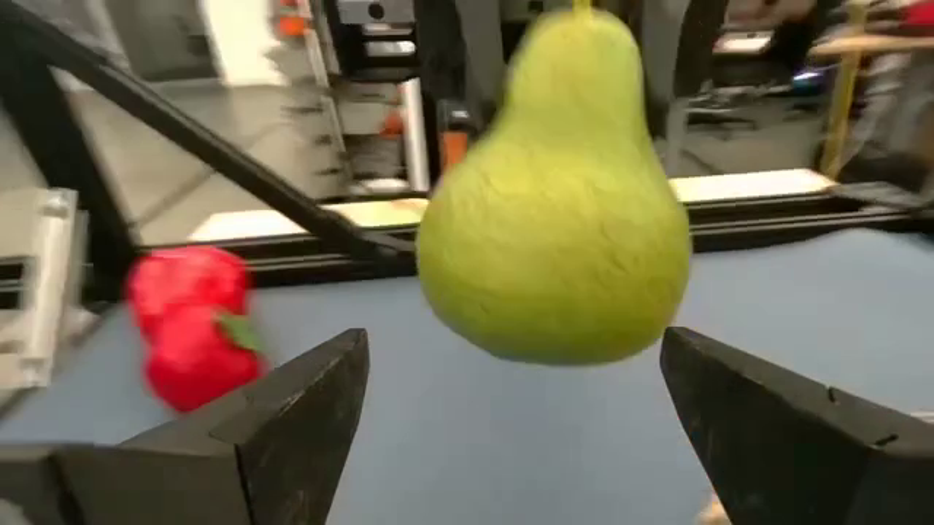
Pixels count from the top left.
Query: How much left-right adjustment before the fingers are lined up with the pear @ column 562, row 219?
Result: 0.4 in right
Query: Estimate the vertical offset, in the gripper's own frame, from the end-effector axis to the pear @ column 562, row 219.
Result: 1.1 in up
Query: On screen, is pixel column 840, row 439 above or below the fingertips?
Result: below
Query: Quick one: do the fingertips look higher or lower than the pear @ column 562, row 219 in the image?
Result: lower
